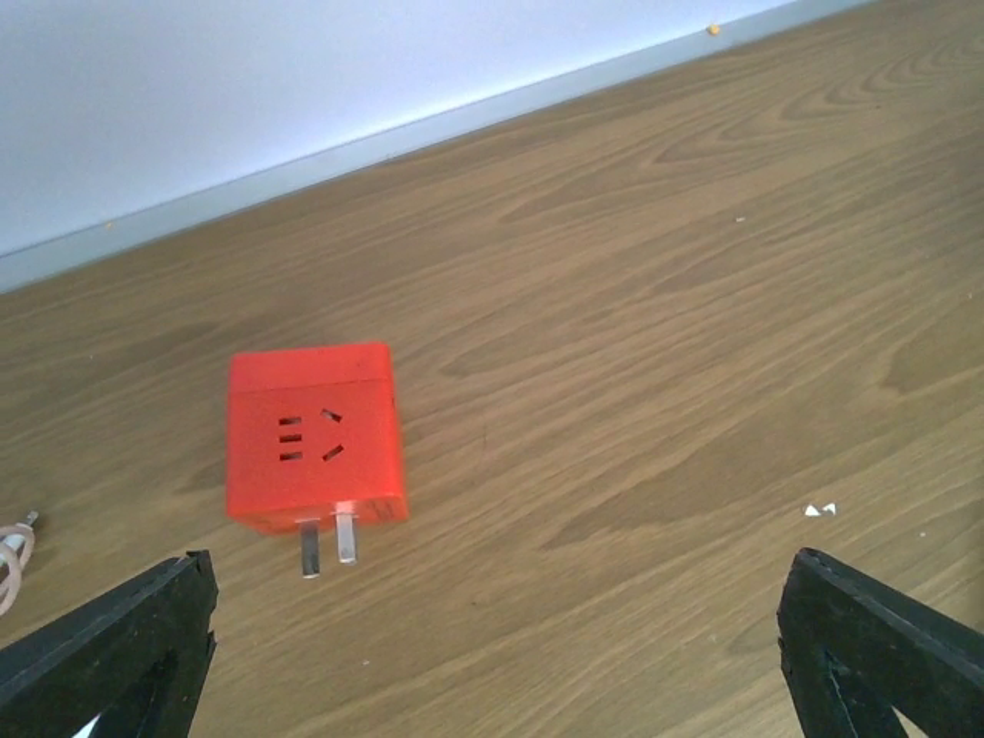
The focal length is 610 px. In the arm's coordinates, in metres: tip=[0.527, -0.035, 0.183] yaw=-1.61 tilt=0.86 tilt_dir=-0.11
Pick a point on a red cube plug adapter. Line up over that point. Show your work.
Red cube plug adapter: at (315, 438)
Where the gripper would land: (464, 620)
Gap right in the image ≈ -0.054 m
Gap up in the image ≈ 0.057 m
Image right, in the arm's axes = (cos(yaw), sin(yaw)) = (cos(-1.61), sin(-1.61)) = (-0.039, -0.999)
Image up, in the arm's axes = (-sin(yaw), cos(yaw)) = (0.999, -0.039)
Move = gap right * image right + gap up * image up = -0.054 * (-0.039, -0.999) + 0.057 * (0.999, -0.039) = (0.059, 0.052) m
New position = tip + move = (0.527, -0.035) + (0.059, 0.052) = (0.586, 0.017) m
Distance to move = sqrt(0.059^2 + 0.052^2) = 0.079 m
Lined up before moving (within 0.02 m)? 0.079 >= 0.02, so no
